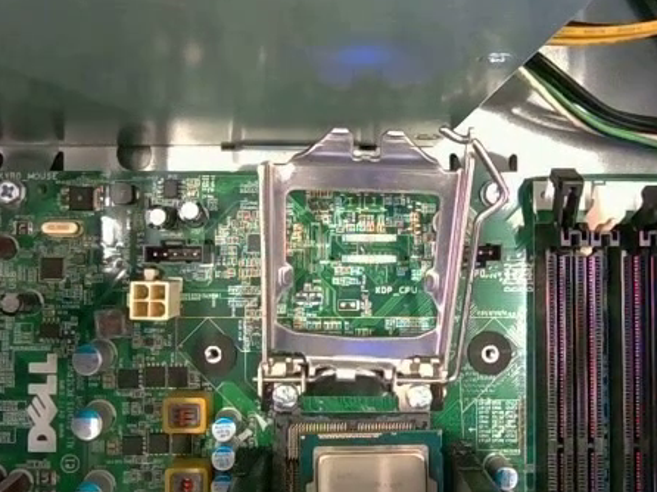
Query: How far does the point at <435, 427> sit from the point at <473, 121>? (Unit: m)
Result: approximately 0.088 m
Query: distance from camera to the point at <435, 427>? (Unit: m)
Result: approximately 0.158 m
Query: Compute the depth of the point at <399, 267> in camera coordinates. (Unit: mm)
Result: approximately 160 mm
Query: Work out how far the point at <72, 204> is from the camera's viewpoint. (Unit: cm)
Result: approximately 15.9 cm
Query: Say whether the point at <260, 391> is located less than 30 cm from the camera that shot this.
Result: yes
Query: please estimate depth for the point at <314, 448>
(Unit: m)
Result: approximately 0.153 m
